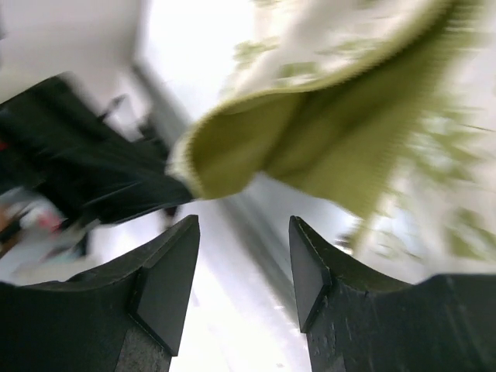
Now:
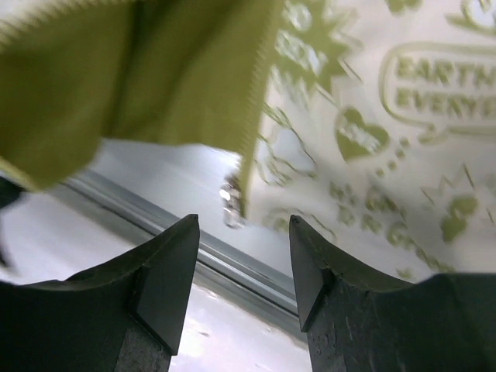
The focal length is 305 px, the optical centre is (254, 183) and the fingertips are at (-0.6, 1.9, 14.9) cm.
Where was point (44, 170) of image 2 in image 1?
[215, 185]
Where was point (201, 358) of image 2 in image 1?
out of view
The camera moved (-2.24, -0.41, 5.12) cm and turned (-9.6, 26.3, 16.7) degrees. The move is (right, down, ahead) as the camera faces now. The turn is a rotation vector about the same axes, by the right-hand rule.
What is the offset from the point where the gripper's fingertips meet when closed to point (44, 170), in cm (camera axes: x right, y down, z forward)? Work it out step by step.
In image 1: (215, 185)
Lens distortion: too large to triangulate
Depth ≈ 14.2 cm
Right of the camera = (x - centre x) · depth / focal length = (44 - 254) · 14.2 / 305 = -9.8 cm
Down from the camera = (y - centre y) · depth / focal length = (170 - 183) · 14.2 / 305 = -0.6 cm
Offset = (right, down, depth) - fingertips = (-9.8, -0.6, 14.2) - (-0.6, 1.9, 14.9) = (-9.2, -2.5, -0.7) cm
Is that point where the fingertips would close? no
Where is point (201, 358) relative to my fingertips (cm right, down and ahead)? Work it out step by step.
In image 1: out of view, so can't triangulate
Depth ≈ 26.0 cm
Right of the camera ≈ -4.6 cm
Down from the camera ≈ 15.1 cm
Offset = (right, down, depth) - fingertips = (-4.6, 15.1, 26.0) - (-0.6, 1.9, 14.9) = (-4.0, 13.2, 11.1) cm
Is that point where the fingertips would close? no
